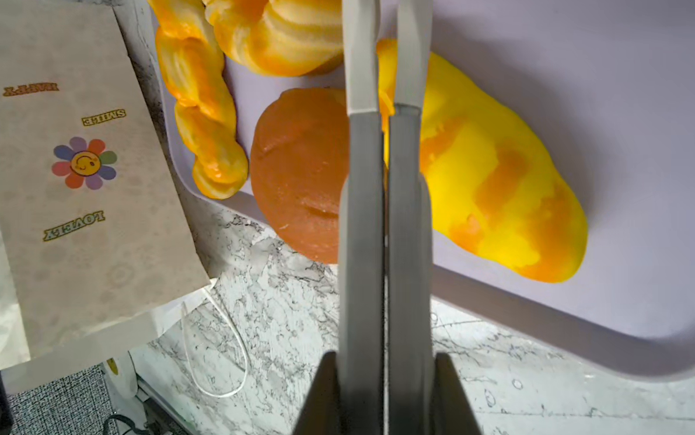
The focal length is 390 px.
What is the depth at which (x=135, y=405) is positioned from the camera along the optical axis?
2.414ft

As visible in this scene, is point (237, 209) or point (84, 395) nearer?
point (237, 209)

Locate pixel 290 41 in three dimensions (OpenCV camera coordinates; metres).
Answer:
(-0.027, -0.080, 0.184)

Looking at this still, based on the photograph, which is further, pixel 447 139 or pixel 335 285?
pixel 335 285

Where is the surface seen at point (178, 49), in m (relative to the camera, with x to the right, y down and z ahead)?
(-0.118, -0.112, 0.278)

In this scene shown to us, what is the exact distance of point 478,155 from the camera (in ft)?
0.471

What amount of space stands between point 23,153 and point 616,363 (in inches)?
15.53

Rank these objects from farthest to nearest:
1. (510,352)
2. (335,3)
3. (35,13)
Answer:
1. (35,13)
2. (510,352)
3. (335,3)

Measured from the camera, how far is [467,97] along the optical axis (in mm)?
150

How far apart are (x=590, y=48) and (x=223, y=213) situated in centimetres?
31.0

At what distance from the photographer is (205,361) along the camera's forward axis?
48.8 cm

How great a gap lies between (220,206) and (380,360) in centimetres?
27.9

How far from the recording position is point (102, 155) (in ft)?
1.138

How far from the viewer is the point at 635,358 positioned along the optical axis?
0.523 ft

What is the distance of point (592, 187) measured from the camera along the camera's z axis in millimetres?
151

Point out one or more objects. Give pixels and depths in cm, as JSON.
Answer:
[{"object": "flat lilac tray", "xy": [637, 59], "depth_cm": 12.5}]

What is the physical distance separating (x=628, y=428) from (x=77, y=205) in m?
0.375

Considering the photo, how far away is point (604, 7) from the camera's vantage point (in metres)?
0.125
